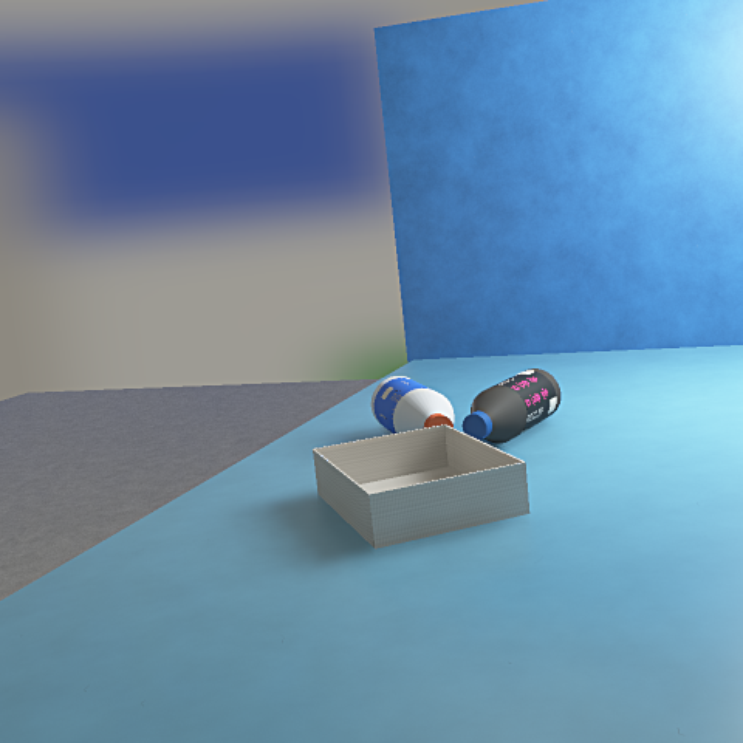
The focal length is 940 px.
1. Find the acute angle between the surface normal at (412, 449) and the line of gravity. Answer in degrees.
90°
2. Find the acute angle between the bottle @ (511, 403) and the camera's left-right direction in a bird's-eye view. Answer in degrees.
57°
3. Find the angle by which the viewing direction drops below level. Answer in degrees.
9°
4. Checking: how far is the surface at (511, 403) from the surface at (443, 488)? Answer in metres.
0.276 m
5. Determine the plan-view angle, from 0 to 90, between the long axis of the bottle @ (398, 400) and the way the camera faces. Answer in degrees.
13°
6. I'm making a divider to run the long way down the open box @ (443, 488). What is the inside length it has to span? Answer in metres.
0.180 m
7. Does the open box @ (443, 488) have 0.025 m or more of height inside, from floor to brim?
yes
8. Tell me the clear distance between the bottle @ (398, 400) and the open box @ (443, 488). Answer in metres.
0.035 m
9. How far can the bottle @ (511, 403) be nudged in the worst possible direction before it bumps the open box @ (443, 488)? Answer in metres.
0.047 m
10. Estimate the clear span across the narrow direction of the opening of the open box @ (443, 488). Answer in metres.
0.139 m
